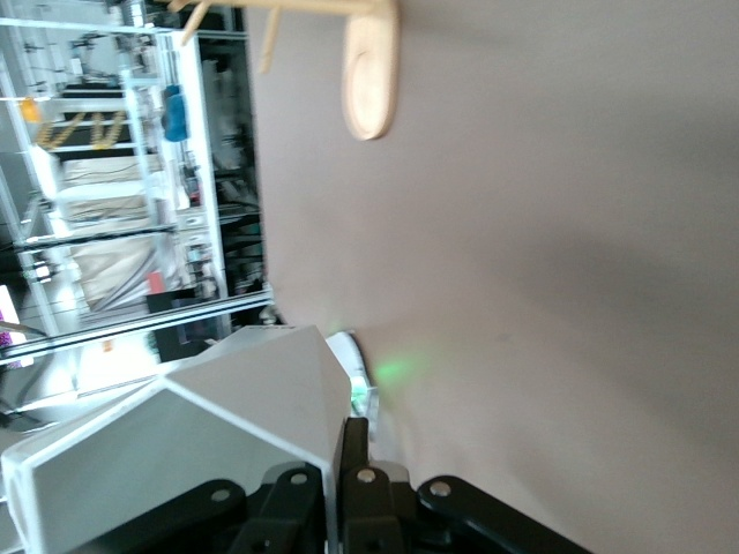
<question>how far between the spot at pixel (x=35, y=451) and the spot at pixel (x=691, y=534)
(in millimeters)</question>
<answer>Somewhere around 475 mm.</answer>
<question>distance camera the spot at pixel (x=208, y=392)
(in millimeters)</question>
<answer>The spot at pixel (x=208, y=392) sits about 140 mm away.</answer>
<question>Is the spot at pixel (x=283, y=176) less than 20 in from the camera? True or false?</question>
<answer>false</answer>
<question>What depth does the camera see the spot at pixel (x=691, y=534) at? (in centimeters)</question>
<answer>I'd say 37.8 cm.</answer>
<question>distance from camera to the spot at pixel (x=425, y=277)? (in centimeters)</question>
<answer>Around 67.5 cm.</answer>
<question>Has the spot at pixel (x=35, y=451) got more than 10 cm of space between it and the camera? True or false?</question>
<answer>true</answer>
